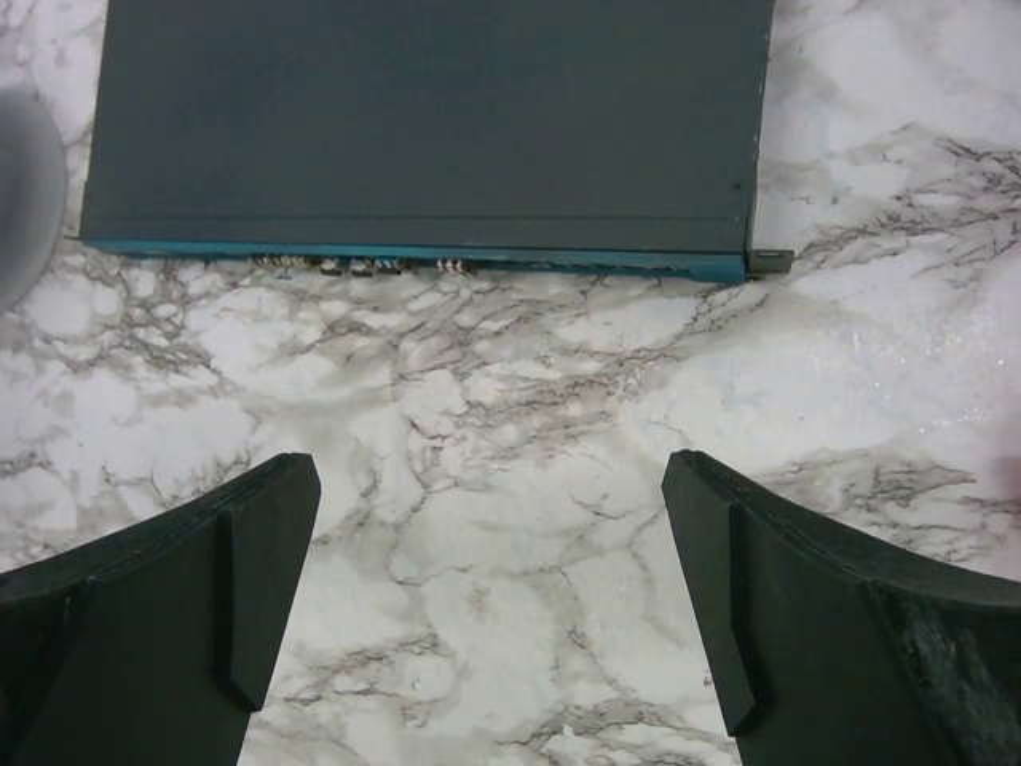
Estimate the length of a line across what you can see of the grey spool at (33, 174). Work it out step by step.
Physical size ≈ 16.2 cm
Endpoints: (33, 99), (33, 286)
Apparent size = 286 - 99 = 187 px
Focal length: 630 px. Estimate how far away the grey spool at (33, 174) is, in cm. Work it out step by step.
Depth = focal length × physical size / apparent size = 630 × 16.2 / 187 = 54.6 cm
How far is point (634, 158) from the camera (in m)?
0.295
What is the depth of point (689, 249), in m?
0.283
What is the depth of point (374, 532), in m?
0.387
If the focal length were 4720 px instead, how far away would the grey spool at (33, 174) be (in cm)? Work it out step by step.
Depth = focal length × physical size / apparent size = 4720 × 16.2 / 187 = 408.9 cm
